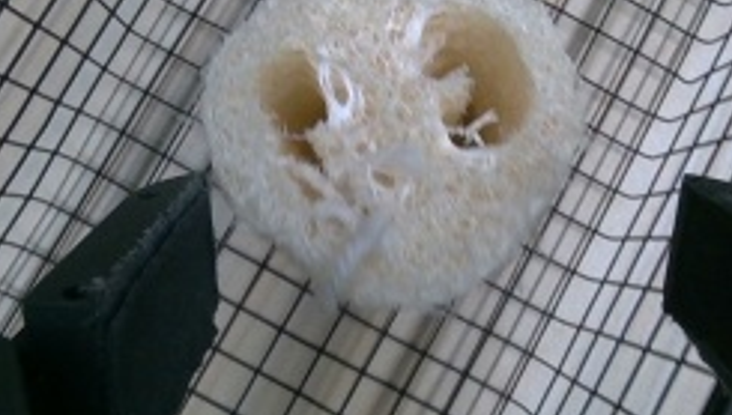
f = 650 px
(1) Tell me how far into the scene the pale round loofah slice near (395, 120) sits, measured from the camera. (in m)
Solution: Its depth is about 0.102 meters.
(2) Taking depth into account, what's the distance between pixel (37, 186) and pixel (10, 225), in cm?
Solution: 1.2 centimeters or so.
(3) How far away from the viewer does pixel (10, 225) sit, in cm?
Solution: The camera is 17.5 centimeters from pixel (10, 225).
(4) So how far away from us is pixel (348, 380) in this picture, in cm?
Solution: Around 18.1 centimeters.
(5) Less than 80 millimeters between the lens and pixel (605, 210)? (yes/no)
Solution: no
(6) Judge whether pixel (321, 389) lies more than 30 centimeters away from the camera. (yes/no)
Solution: no
